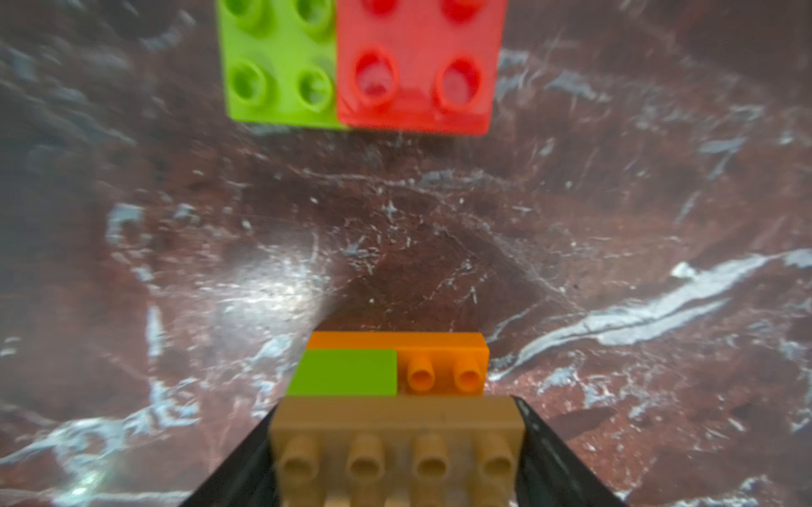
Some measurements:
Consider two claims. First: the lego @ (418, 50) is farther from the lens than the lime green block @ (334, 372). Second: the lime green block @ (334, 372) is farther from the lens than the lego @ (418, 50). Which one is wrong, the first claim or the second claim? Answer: The first claim
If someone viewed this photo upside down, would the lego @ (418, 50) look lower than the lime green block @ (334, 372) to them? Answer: Yes
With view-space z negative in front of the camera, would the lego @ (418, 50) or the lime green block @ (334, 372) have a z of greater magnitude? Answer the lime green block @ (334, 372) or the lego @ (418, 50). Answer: The lime green block
